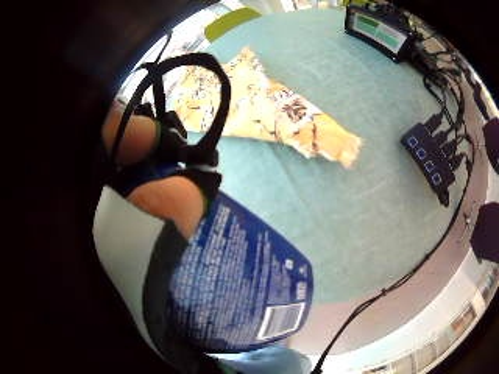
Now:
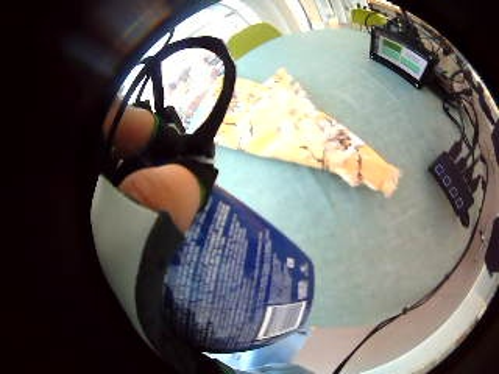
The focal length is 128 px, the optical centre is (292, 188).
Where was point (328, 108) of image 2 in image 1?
[289, 80]
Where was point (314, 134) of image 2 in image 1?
[267, 107]
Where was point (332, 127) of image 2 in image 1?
[288, 97]
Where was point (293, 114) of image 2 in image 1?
[251, 89]
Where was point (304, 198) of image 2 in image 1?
[264, 173]
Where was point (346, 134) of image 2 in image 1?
[302, 103]
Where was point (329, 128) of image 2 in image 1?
[284, 99]
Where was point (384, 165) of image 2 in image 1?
[342, 134]
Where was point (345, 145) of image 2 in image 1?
[299, 115]
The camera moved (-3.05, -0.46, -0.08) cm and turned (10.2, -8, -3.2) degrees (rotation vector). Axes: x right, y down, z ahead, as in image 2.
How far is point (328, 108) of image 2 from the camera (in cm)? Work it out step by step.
Same point in image 1: (289, 80)
Lens distortion: too large to triangulate
Depth by eye ≈ 17.1 cm
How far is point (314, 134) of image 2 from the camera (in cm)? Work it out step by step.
Same point in image 1: (267, 107)
Lens distortion: too large to triangulate
Depth by eye ≈ 14.2 cm
